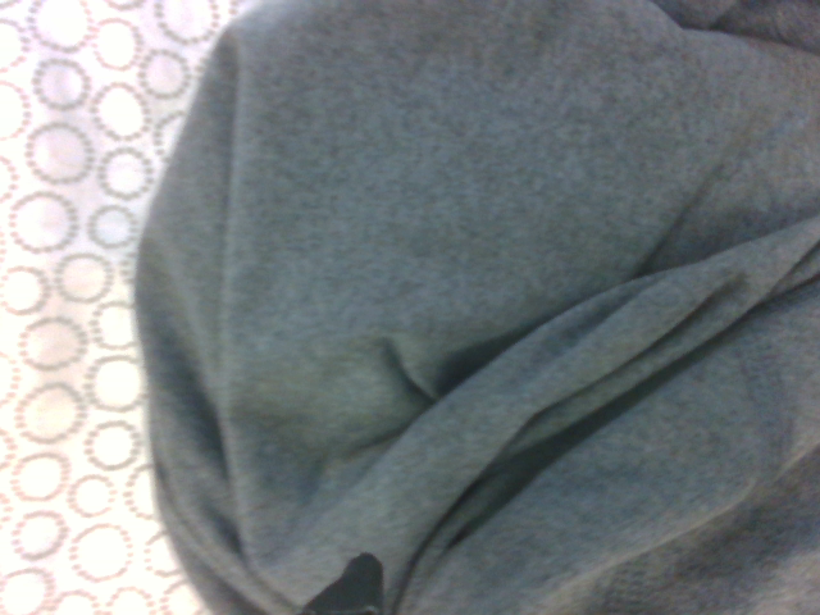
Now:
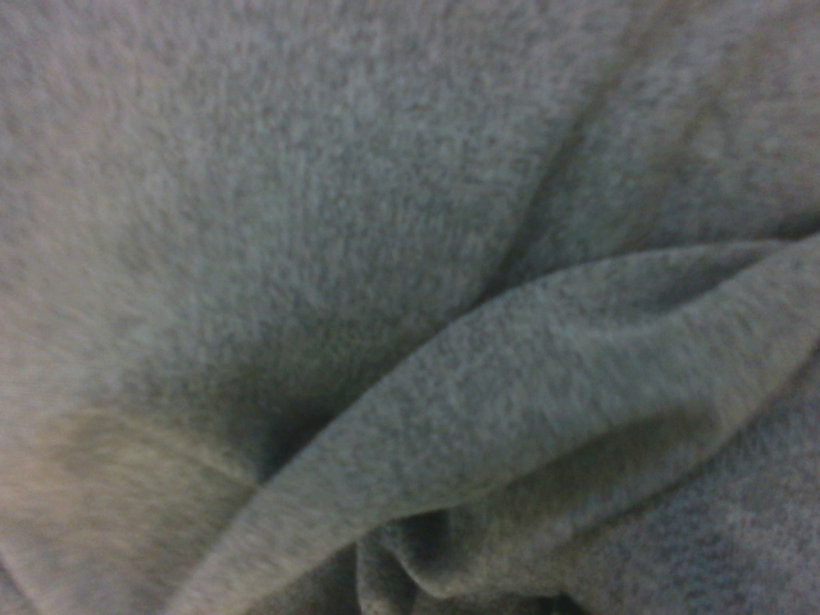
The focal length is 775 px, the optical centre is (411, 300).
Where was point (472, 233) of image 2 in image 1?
[630, 233]
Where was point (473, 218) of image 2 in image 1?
[631, 222]
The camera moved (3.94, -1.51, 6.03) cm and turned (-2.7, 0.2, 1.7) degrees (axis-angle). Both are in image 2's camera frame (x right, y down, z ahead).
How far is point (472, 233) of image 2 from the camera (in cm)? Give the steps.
Match in image 1: (630, 233)
Lens distortion: small
Without the rotation = (630, 233) rotated by (2.7, -0.2, -1.7) degrees = (626, 190)
Shift in x = 626 − 472 = 154 px
Pixels from centre = 626 − 411 = 215 px
Depth = (focal length × move right − pixels from centre × move ahead) ÷ shift = (775 × 3.94 − 215 × 6.03) ÷ 154 = (3053.5 − 1296.45) ÷ 154 = 1757.05 ÷ 154 = 11.4 cm
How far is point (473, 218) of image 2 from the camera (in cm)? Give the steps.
Match in image 1: (631, 222)
Lens distortion: small
Without the rotation = (631, 222) rotated by (2.7, -0.2, -1.7) degrees = (626, 179)
Shift in x = 626 − 473 = 153 px
Pixels from centre = 626 − 411 = 215 px
Depth = (focal length × move right − pixels from centre × move ahead) ÷ shift = (775 × 3.94 − 215 × 6.03) ÷ 153 = (3053.5 − 1296.45) ÷ 153 = 1757.05 ÷ 153 = 11.5 cm
